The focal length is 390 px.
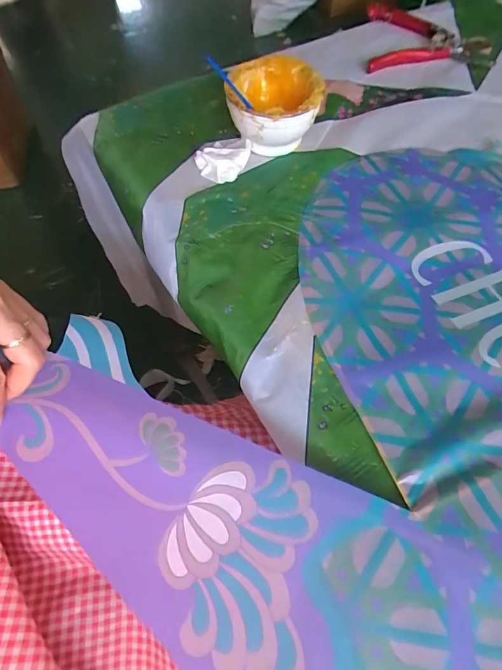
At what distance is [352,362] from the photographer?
0.998 feet

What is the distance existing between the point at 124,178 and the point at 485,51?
20.64 inches

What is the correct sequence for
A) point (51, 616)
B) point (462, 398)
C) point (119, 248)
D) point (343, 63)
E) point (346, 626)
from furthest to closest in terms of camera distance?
point (119, 248) > point (343, 63) > point (51, 616) > point (462, 398) > point (346, 626)

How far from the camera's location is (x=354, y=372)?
30.0 centimetres

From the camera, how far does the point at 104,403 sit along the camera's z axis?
27.9 cm

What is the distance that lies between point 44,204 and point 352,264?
4.482ft

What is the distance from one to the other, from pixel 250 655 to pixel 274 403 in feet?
0.488

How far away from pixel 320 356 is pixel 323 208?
16.1 cm

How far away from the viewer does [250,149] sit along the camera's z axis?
1.406ft

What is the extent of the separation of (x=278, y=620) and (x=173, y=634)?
59mm

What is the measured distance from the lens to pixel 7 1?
2.025 meters

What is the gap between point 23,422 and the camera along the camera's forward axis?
274 millimetres

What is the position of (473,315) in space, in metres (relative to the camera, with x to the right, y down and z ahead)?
(0.185, -0.016, 0.326)

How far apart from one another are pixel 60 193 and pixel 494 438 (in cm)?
147.0

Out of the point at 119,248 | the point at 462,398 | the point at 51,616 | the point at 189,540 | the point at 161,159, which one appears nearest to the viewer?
the point at 189,540

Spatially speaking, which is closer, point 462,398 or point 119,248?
point 462,398

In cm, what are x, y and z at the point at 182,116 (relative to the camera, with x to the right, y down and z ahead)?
(-7.7, -24.6, 44.3)

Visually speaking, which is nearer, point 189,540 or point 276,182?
point 189,540

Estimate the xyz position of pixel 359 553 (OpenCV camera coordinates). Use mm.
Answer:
(66, 131, 237)

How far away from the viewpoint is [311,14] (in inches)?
73.25

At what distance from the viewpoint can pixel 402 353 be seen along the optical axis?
1.005 ft

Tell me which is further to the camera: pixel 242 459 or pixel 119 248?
pixel 119 248

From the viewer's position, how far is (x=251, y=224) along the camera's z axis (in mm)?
367
